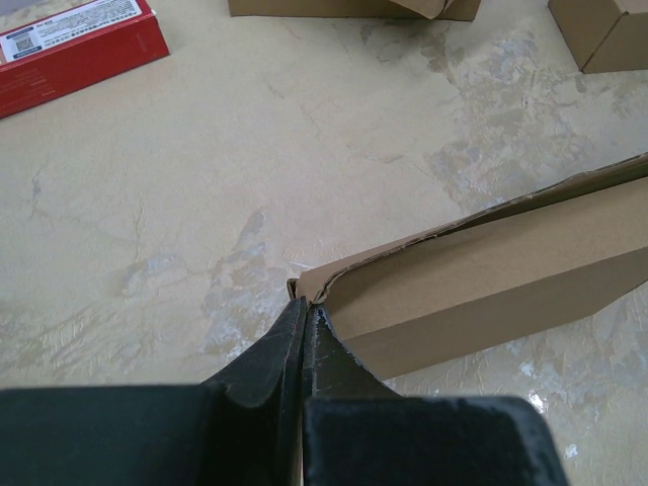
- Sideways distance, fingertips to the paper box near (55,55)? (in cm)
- Around 22.9 centimeters to the left.
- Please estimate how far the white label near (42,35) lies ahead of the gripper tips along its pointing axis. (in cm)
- Approx. 28.6 centimeters.
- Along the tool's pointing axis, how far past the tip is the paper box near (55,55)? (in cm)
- 27.0 centimeters.
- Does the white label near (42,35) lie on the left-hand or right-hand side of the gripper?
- From what I can see, left.
